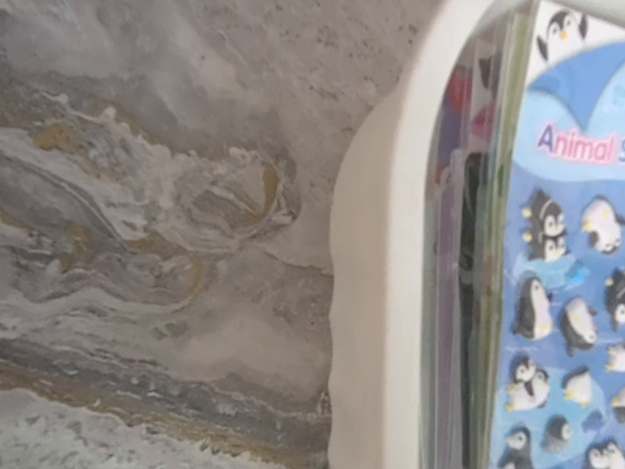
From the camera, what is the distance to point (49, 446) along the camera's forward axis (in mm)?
128

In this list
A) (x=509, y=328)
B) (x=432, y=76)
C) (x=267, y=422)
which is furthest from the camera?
(x=267, y=422)

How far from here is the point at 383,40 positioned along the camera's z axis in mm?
153

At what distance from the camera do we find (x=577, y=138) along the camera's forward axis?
0.11 m

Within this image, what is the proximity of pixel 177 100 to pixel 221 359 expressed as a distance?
0.182 feet

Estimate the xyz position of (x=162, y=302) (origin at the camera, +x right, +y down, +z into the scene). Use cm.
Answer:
(-3.3, 1.5, 13.6)

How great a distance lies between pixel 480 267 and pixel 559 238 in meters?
0.02

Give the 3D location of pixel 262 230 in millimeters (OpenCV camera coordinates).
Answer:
(-11, 0, 143)

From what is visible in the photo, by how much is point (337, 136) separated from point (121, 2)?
0.173 feet

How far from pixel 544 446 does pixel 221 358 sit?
7.5cm

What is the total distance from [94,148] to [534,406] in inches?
4.09

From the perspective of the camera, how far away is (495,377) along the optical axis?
10.4cm

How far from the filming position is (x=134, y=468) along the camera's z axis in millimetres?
133

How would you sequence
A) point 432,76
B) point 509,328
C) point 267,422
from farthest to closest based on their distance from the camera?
1. point 267,422
2. point 509,328
3. point 432,76

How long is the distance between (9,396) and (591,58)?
0.13 m

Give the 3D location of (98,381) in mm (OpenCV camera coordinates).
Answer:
(-45, 31, 132)

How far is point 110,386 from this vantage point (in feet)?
0.43

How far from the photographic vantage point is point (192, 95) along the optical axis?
0.459ft

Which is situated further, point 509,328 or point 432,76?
point 509,328

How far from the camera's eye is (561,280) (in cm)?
10.7

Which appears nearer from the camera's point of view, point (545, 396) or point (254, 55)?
point (545, 396)

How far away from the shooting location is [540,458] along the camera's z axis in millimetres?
106
